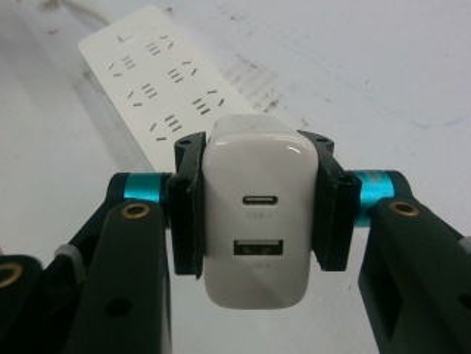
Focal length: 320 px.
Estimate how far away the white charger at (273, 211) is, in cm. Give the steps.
Physical size ≈ 3.2 cm
Opposite edges: (206, 211), (312, 211)
Size in pixels = 312 - 206 = 106 px
Distance = focal length × physical size / size in pixels = 320 × 3.2 / 106 = 9.7 cm
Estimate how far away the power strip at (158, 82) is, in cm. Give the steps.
Physical size ≈ 8.6 cm
Opposite edges: (118, 112), (200, 52)
Size in pixels = √((200 - 118)² + (112 - 52)²) = 102 px
Distance = focal length × physical size / size in pixels = 320 × 8.6 / 102 = 27.0 cm
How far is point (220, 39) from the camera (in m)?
0.32
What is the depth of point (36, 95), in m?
0.32
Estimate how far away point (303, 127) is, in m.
0.26
